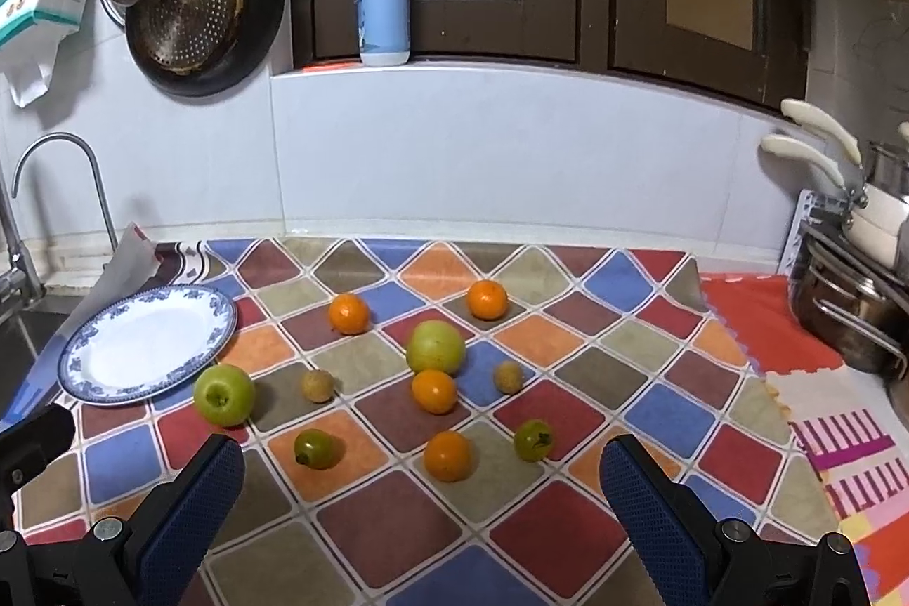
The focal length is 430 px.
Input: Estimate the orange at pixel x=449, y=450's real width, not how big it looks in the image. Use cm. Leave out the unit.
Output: 3.1
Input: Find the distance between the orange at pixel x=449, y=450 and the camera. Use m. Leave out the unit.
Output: 0.273
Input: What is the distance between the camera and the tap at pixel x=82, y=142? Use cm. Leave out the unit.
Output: 38.3
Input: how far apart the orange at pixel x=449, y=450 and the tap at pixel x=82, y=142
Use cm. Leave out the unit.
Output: 53.9
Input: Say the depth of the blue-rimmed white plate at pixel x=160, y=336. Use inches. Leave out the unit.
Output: 16.4
